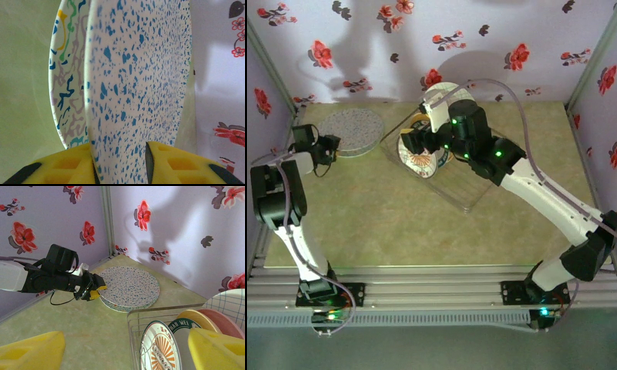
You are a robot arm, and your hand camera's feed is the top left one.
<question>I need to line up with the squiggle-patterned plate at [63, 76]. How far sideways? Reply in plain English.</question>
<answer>To line the gripper up with the squiggle-patterned plate at [63, 76], it needs to move 3.9 cm left.</answer>
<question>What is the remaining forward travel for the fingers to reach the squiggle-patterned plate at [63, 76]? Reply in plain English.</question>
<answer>The approach depth from the fingertips to the squiggle-patterned plate at [63, 76] is about 1.8 cm.</answer>
